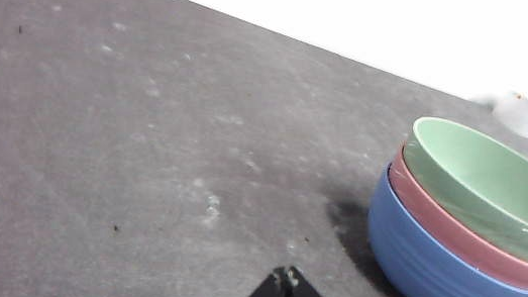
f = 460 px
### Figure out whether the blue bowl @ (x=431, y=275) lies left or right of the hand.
Right.

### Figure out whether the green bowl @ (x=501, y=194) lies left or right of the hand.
Right.

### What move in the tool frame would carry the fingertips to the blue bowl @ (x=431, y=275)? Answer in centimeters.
10.2 cm to the right / 9.6 cm down / 16.4 cm forward.

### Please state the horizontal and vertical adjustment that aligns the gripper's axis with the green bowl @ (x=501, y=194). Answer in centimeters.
18.8 cm to the right / 7.2 cm down.

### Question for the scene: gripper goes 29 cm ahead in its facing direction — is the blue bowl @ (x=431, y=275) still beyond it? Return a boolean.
False

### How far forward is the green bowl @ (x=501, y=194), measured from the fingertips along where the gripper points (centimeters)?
25.9 cm.

